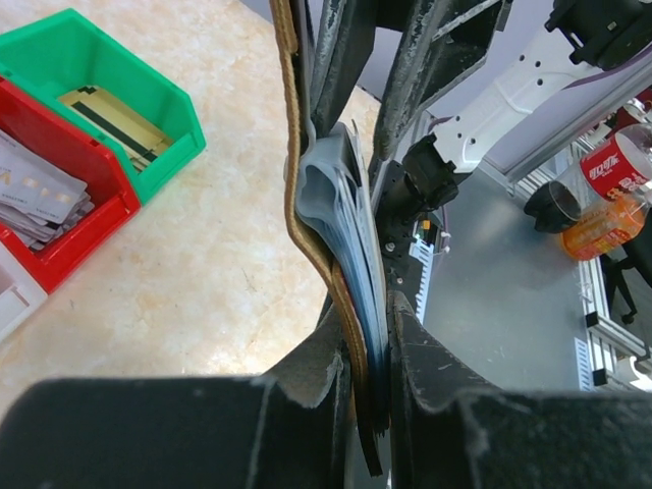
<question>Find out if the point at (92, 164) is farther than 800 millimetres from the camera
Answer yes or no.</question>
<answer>No.</answer>
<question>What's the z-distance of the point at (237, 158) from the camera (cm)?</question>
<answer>60 centimetres.</answer>
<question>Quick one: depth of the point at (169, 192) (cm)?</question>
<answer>53 centimetres.</answer>
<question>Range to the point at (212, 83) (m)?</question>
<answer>0.64 metres.</answer>
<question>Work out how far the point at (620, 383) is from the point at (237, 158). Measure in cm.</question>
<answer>75 centimetres.</answer>
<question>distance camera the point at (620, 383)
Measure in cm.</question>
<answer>73 centimetres.</answer>
